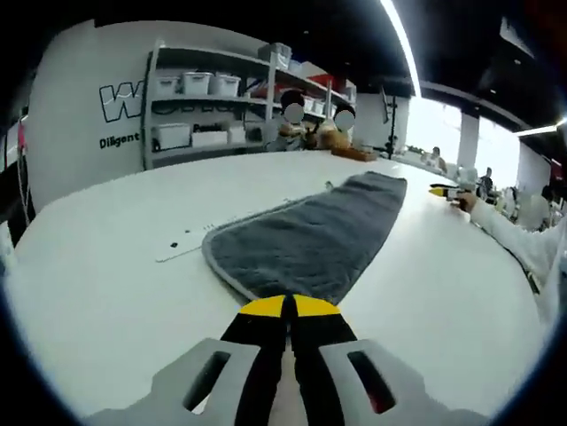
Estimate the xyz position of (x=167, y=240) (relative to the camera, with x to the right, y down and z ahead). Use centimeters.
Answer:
(-15.6, 3.5, 20.8)

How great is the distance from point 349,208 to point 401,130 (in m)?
6.162

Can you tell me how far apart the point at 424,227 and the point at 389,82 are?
5962 mm

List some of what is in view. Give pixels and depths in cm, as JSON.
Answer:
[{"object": "towel", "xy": [312, 242], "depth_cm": 21.8}]

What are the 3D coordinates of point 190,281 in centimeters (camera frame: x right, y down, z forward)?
(-9.2, 6.4, 15.3)

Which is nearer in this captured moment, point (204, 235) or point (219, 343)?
point (219, 343)

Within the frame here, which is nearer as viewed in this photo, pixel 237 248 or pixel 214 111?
pixel 237 248

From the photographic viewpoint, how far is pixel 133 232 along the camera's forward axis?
21.1 cm

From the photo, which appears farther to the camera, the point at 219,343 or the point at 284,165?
the point at 284,165

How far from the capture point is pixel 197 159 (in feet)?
7.421

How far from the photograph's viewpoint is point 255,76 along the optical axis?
241.8 centimetres

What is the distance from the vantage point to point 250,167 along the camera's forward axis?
0.648 metres

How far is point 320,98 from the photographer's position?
3728mm

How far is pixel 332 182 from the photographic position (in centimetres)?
52.2

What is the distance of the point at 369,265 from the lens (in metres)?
0.193

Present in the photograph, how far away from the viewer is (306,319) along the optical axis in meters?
0.085

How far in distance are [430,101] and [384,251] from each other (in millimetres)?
6483

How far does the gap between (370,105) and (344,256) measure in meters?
6.632
